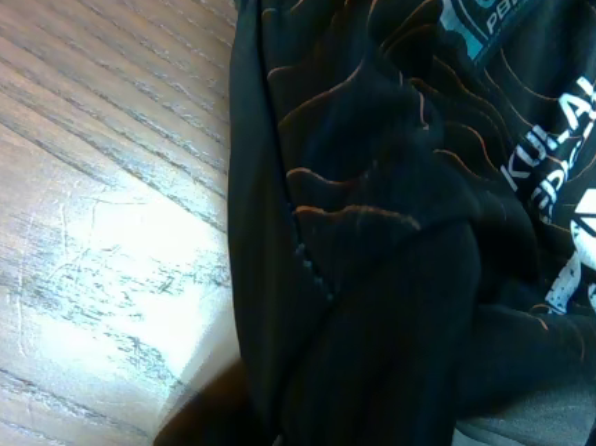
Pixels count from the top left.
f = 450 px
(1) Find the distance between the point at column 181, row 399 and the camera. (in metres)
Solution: 0.165 m
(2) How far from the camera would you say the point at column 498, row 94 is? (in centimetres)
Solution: 13.9 cm
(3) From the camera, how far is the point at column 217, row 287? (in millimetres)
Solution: 157 mm
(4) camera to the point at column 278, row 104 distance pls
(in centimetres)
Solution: 12.6 cm
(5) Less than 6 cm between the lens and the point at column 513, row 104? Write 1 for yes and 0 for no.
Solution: 0
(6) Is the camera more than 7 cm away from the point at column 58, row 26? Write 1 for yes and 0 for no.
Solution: 1
